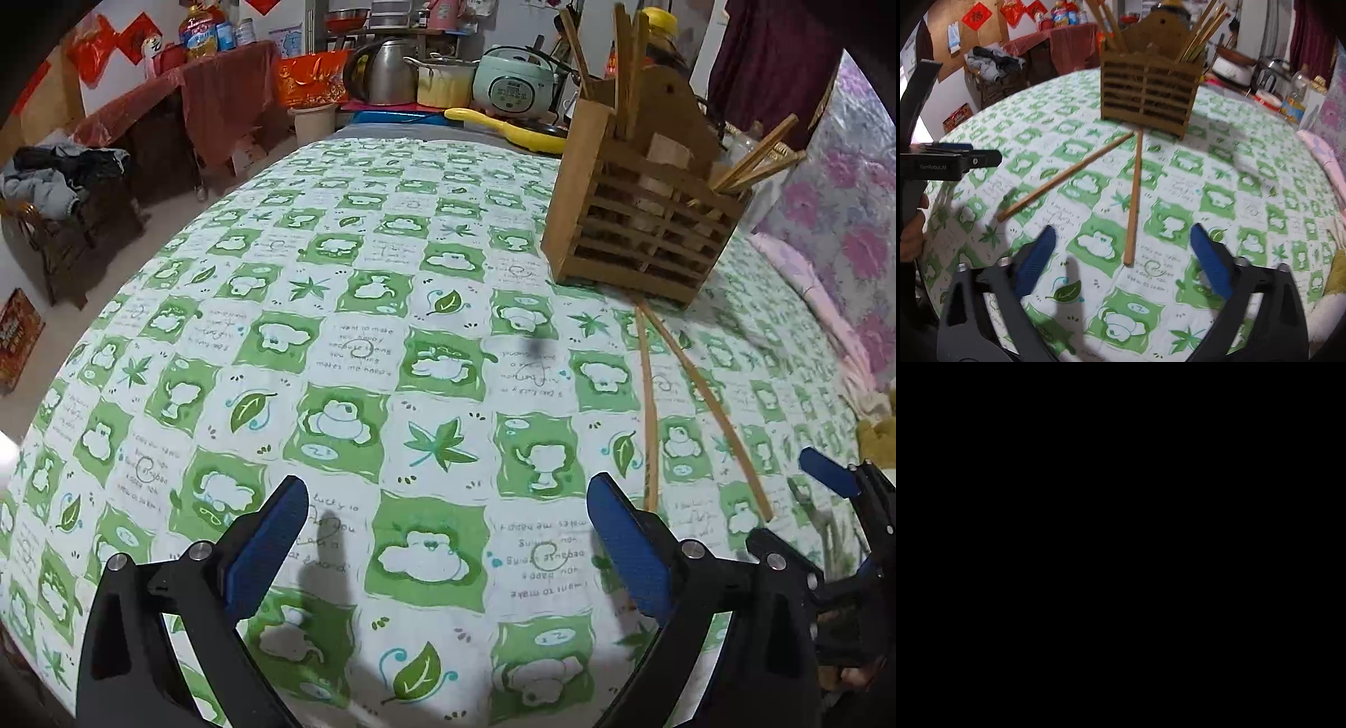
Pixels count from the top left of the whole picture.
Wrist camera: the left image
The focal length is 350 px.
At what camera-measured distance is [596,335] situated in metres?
0.21

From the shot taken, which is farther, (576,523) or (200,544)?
(576,523)

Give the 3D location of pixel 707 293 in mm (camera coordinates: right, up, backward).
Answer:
(278, 97, -287)

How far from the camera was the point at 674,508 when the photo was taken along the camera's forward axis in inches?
5.56

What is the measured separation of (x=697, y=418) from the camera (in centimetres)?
18.0

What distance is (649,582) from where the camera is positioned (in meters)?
0.07

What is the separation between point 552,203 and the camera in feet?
0.81

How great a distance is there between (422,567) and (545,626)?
54 millimetres

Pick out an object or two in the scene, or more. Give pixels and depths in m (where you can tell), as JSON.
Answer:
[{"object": "rice cooker", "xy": [518, 82]}, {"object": "kettle", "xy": [386, 70]}, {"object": "green-and-white patterned cloth", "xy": [392, 359], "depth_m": 0.174}]

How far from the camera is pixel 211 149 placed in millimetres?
1000

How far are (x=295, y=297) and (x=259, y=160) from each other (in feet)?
6.57

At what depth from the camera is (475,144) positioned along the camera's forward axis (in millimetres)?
475

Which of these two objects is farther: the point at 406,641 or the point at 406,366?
the point at 406,366

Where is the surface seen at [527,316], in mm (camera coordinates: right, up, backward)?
(49, 40, -208)

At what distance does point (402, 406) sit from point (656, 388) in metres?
0.16

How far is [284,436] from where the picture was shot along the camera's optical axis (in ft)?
0.46

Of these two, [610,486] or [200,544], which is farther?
[610,486]

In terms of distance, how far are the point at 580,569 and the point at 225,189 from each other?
1.96m
